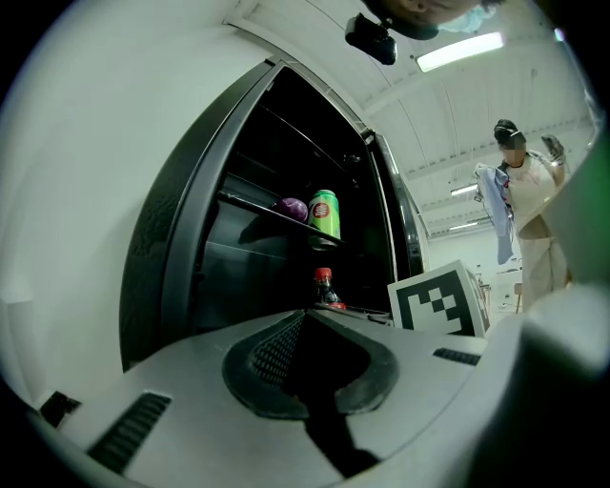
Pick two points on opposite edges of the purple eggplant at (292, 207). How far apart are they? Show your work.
Real size ≈ 4.2 cm
Opposite edges: (278, 201), (307, 214)
Size in pixels = √((307 - 278)² + (214 - 201)²) = 32 px
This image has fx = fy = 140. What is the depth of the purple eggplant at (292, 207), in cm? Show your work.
Depth = focal length · real size / size in pixels = 140 · 4.2 / 32 = 18.4 cm
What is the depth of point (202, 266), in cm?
30.6
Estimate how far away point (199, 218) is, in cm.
7.5
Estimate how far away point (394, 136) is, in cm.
186.8
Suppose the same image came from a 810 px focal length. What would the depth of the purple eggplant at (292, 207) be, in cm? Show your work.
Depth = focal length · real size / size in pixels = 810 · 4.2 / 32 = 106.3 cm
